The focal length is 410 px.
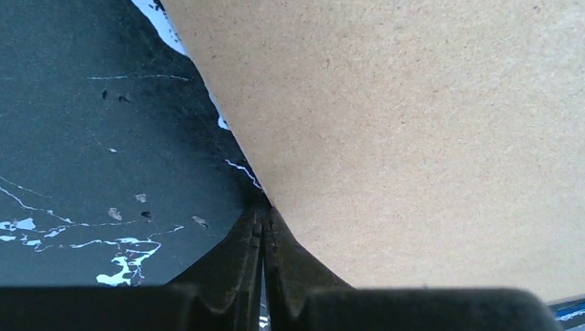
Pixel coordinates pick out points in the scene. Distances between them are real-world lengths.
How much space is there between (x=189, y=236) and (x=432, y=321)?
12.8 cm

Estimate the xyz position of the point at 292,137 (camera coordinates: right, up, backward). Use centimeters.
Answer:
(0.0, 0.8, -11.9)

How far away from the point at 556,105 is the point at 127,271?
15.9 cm

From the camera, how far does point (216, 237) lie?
154 millimetres

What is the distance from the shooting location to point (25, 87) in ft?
0.301

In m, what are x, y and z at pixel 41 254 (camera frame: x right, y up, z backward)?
(-0.088, -0.031, -0.138)

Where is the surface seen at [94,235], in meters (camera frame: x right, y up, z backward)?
(-0.068, -0.024, -0.137)

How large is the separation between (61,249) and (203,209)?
5.2 cm

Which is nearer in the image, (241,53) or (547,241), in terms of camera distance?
(241,53)

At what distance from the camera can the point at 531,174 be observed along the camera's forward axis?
155mm

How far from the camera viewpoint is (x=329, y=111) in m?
0.114

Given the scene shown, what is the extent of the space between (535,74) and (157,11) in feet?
0.332

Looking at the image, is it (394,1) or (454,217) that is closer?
(394,1)

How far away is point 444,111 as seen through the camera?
12.2cm

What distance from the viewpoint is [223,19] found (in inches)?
3.50

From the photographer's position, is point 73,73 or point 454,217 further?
point 454,217

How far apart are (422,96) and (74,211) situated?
11.0 cm

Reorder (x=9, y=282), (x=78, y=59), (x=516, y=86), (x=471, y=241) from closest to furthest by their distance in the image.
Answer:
(x=78, y=59) → (x=516, y=86) → (x=9, y=282) → (x=471, y=241)

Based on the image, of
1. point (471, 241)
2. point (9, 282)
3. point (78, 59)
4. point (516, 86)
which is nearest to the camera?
point (78, 59)

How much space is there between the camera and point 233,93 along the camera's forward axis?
0.104 meters

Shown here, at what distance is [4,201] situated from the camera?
116 mm

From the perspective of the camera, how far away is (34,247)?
135 millimetres

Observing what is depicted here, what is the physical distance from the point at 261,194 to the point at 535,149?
9.4cm
